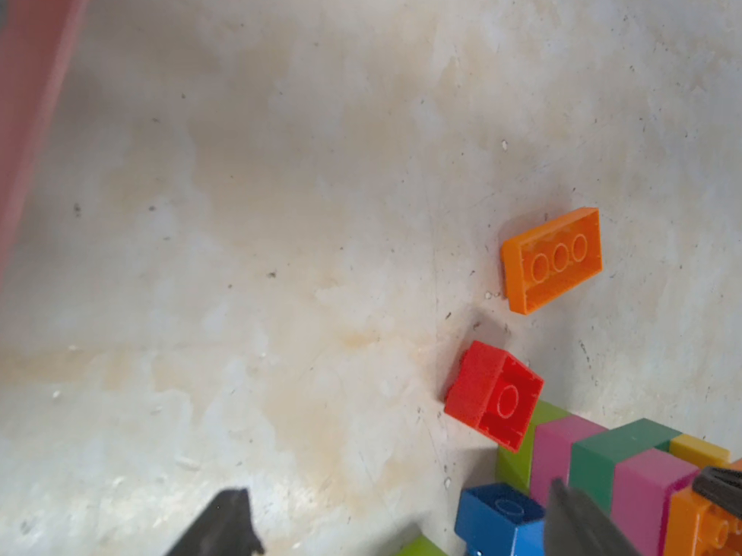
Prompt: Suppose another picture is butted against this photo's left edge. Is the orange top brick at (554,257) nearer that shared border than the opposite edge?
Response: no

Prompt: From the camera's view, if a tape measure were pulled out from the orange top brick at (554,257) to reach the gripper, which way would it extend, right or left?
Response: left

